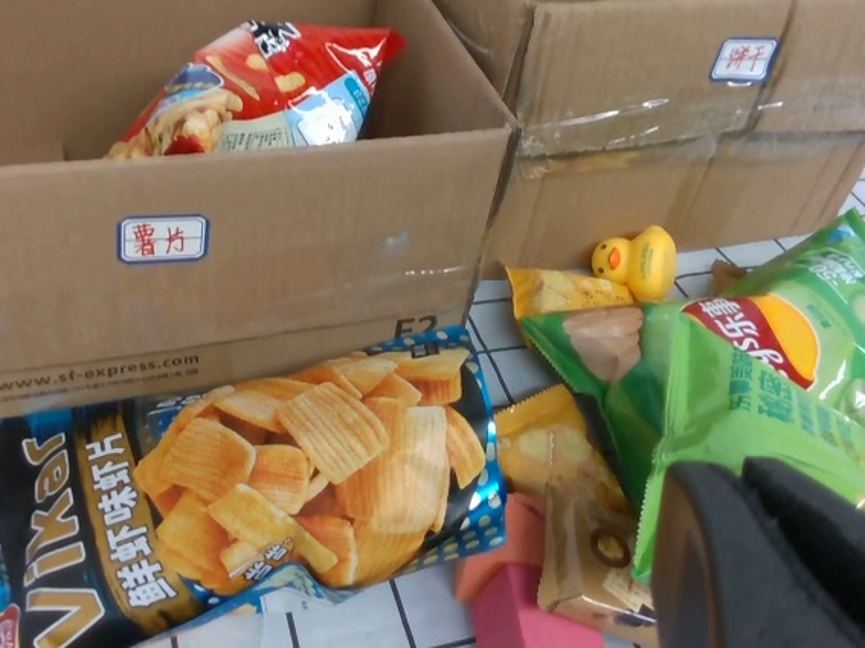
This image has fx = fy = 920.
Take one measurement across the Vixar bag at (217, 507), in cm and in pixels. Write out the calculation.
Physical size ≈ 10.1 cm
Edges: (194, 396), (239, 610)
Size in the image = sqrt((239 - 194)^2 + (610 - 396)^2) = 219 px
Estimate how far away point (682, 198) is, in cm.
57.7
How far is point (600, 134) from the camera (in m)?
0.51
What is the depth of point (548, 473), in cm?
43.2
